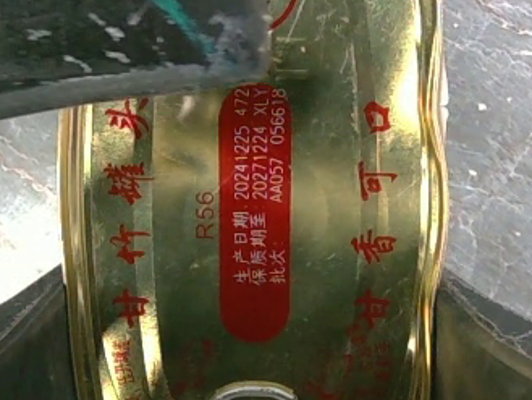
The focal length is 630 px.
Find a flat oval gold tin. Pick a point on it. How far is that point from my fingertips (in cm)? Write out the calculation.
Where the fingertips would meet: at (252, 272), depth ≈ 14.9 cm
Flat oval gold tin: at (253, 183), depth ≈ 11.8 cm
Forward = object depth - fingertip depth = 11.8 - 14.9 = -3.1 cm
Right of the fingertips ≈ 0.0 cm
Down from the fingertips ≈ -2.0 cm
Straight-line distance = √(forward² + right² + down²) = √((-3.1)² + 0.0² + (-2.0)²) = 3.7 cm
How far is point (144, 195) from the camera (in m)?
0.118
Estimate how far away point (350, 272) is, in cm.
11.9
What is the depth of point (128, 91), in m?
0.086
